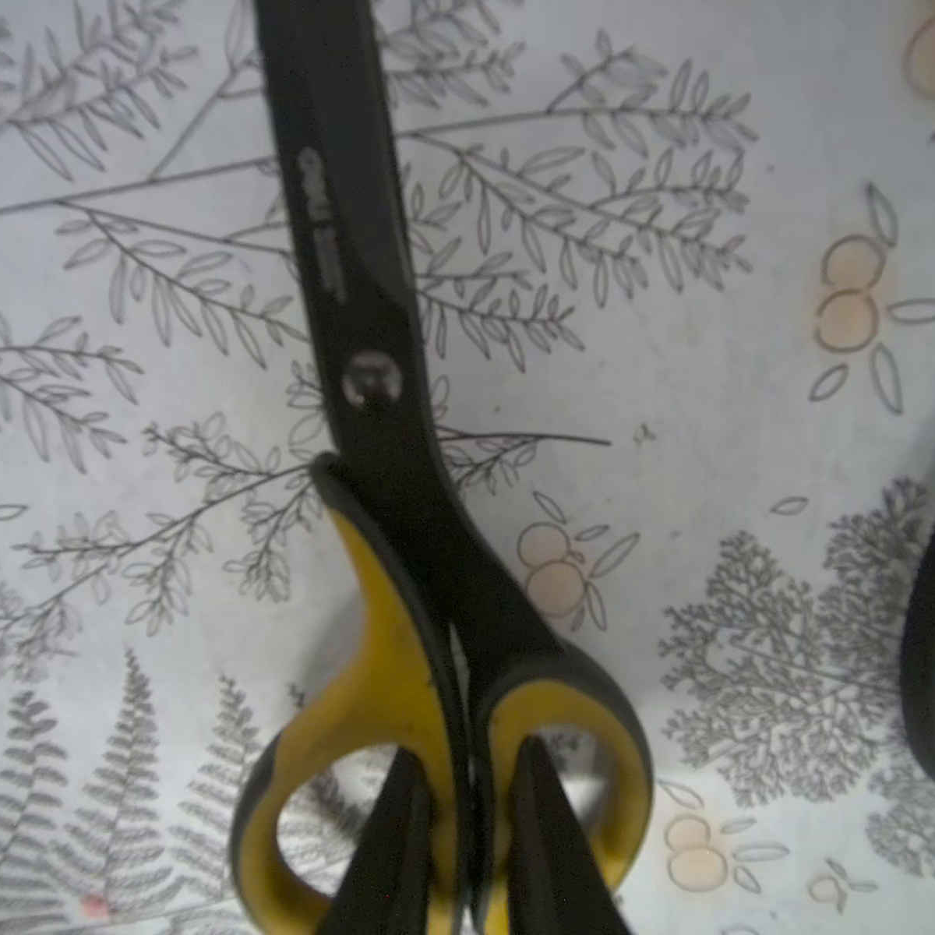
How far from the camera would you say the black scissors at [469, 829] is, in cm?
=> 8.4
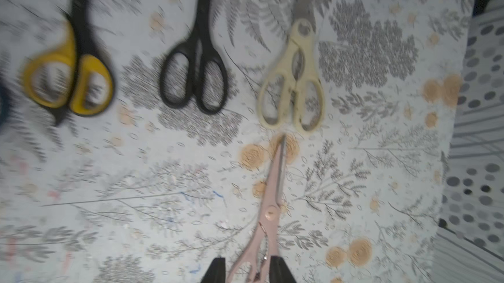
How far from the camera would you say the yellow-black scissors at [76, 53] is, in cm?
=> 17.9
